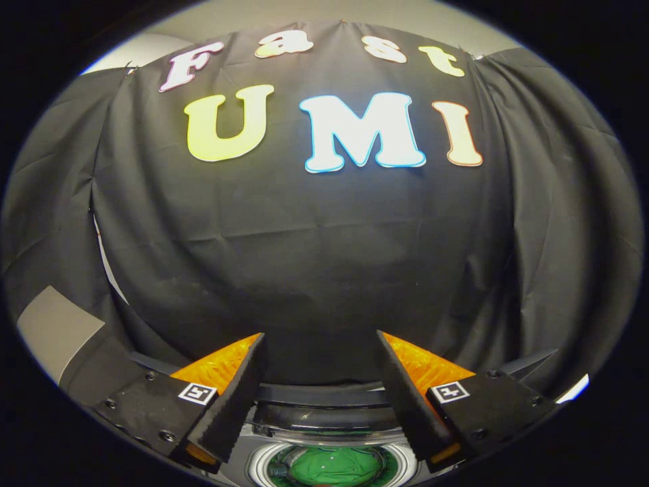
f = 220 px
The distance from the camera to the spot at pixel <268, 153> is 604 mm.
Depth-wise, of the spot at pixel <208, 260> and the spot at pixel <316, 103>, the nearer is the spot at pixel <316, 103>.
From where the picture was taken, the spot at pixel <228, 247> is about 656 mm away.
The estimated depth of the spot at pixel <498, 338> from the camera is 564 mm.
From the viewpoint of this photo, the spot at pixel <464, 366> is 681 mm away.
As far as I can tell, the spot at pixel <155, 183> is 576 mm from the camera.
Taking depth into account, the spot at pixel <316, 103> and the spot at pixel <208, 260> are 678 mm apart.
